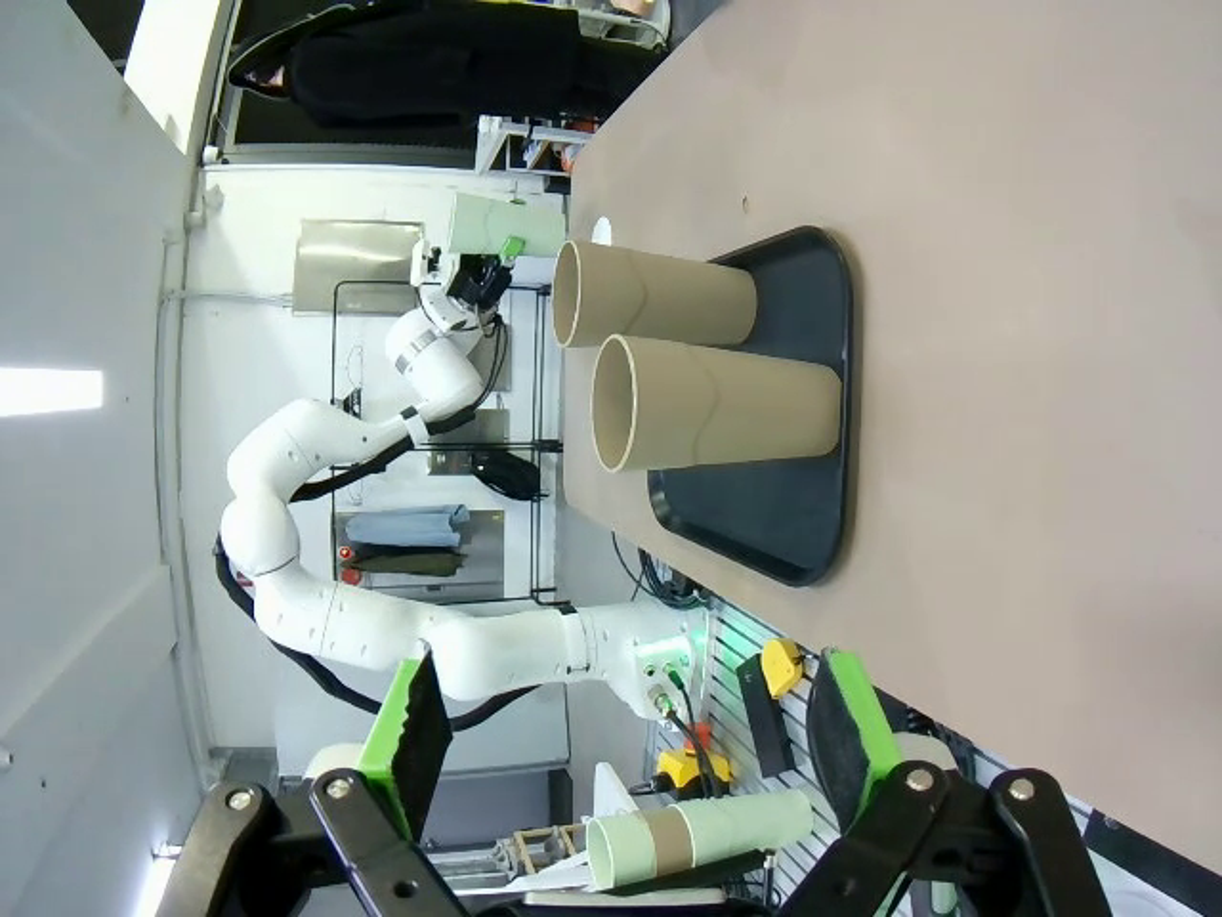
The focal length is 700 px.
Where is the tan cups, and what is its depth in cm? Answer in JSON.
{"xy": [671, 306], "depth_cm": 53.1}
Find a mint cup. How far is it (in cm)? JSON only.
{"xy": [699, 839], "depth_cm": 65.8}
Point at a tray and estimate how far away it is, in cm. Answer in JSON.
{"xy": [802, 478], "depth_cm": 50.5}
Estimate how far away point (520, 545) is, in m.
4.226
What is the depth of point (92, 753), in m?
2.316
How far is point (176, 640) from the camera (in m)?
3.581
